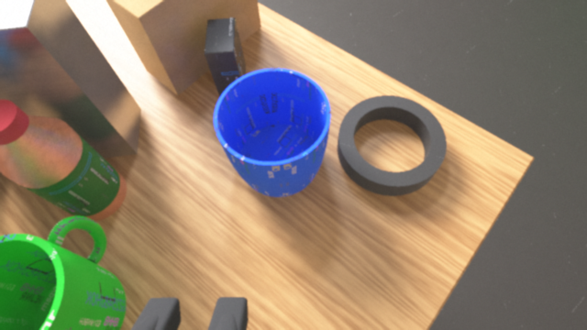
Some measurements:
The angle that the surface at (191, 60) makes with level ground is 90 degrees.
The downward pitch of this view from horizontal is 63 degrees.
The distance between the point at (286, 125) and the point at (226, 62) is 3.5 inches.
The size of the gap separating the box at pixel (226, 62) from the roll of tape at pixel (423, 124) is 4.7 inches.
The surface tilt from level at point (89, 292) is 89 degrees.
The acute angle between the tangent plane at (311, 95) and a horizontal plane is 89 degrees.
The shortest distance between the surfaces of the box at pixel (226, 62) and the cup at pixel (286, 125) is 1.8 inches.
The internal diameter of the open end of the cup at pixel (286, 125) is 3.7 inches.
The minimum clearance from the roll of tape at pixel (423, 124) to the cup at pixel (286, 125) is 0.6 inches.
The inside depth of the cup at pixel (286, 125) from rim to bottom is 3.1 inches.
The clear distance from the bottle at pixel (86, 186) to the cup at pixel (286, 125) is 4.4 inches.
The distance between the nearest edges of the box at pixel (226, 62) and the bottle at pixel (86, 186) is 5.4 inches.
